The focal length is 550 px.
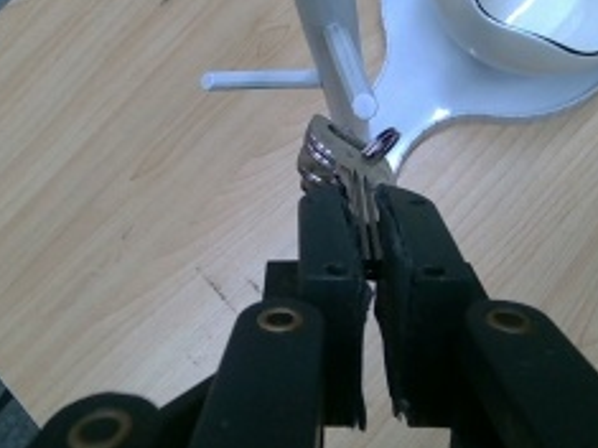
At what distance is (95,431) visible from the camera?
5.8cm

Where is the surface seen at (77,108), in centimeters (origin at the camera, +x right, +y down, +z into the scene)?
(-16.4, -8.6, 40.7)

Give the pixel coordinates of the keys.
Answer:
[344, 161]

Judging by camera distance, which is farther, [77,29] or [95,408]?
[77,29]

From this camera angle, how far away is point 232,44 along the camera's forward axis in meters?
0.396

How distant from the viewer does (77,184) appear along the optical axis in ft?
1.306

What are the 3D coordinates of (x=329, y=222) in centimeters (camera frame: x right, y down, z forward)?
(0.5, 0.0, 9.6)

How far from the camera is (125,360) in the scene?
0.374 m

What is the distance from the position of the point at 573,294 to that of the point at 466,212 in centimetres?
8.1

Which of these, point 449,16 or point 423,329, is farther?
point 449,16

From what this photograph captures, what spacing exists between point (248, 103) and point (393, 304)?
1.047 ft

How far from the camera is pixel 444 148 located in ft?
1.190

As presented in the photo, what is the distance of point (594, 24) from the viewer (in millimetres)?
328

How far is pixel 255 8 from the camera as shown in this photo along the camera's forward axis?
1.303ft

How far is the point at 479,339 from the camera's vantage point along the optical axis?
0.228ft

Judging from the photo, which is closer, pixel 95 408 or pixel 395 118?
pixel 95 408

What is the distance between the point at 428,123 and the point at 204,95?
159 mm

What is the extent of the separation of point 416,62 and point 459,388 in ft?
1.029
